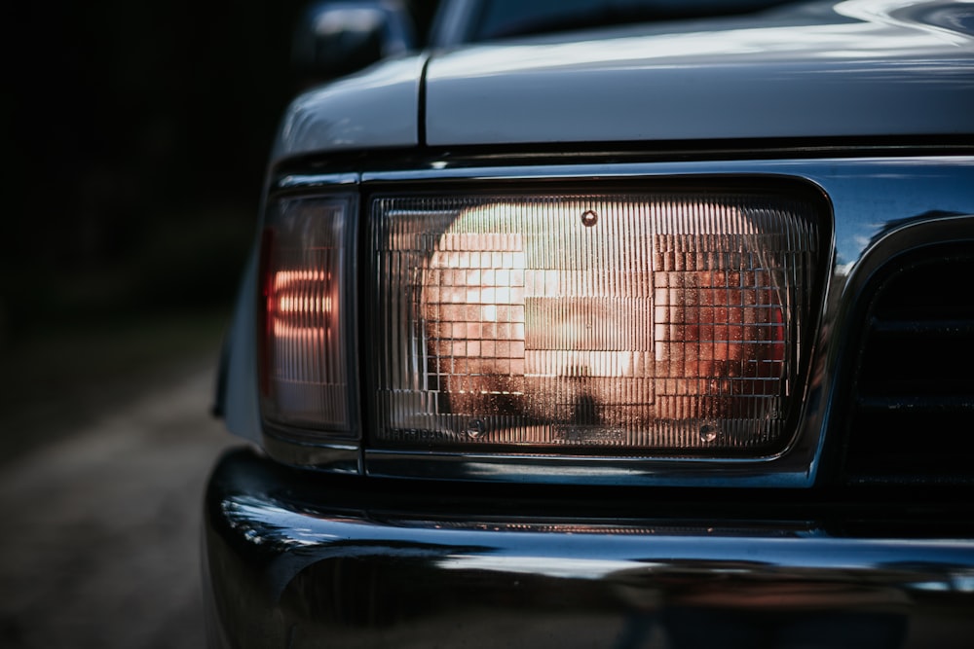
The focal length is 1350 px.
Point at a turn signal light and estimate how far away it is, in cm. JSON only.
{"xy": [307, 315], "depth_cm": 87.8}
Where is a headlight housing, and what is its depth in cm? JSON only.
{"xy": [590, 320], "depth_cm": 83.7}
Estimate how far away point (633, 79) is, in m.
0.836
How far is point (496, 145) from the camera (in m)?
0.845
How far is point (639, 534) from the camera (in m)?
0.795
